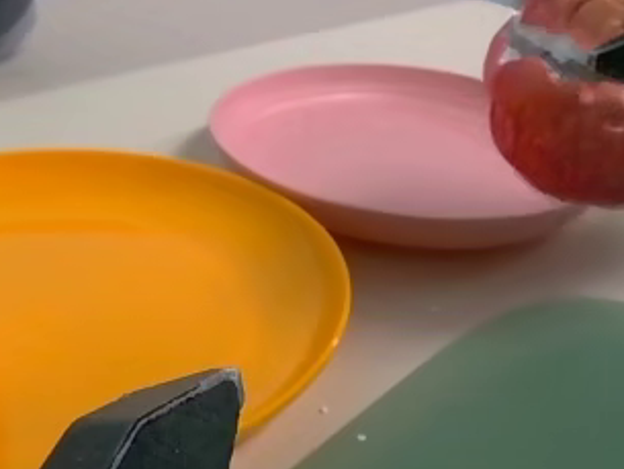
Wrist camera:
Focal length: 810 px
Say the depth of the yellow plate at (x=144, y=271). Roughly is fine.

12 inches

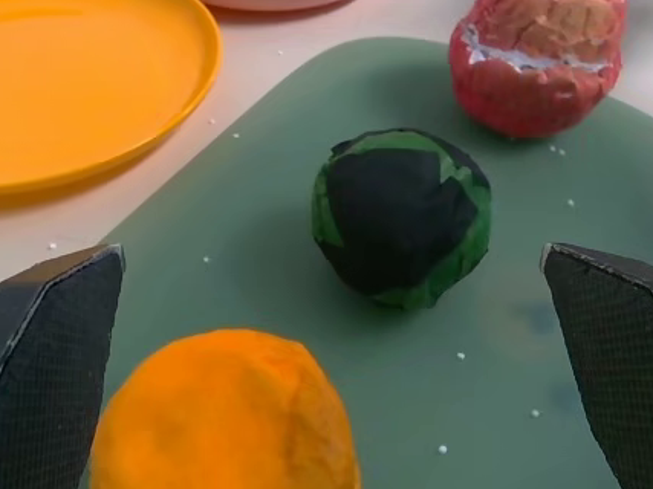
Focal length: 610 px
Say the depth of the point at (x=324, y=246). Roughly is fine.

8 inches

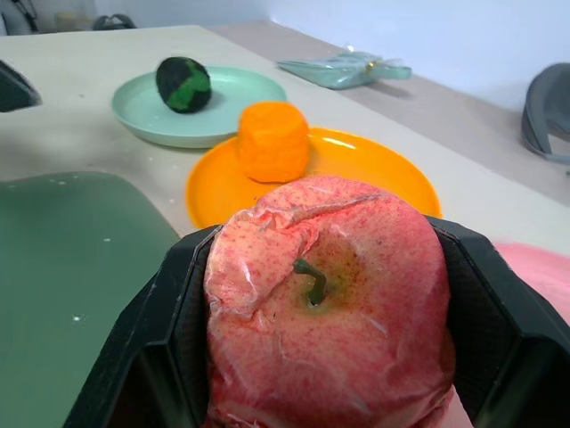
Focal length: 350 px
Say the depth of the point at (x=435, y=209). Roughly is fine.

11 inches

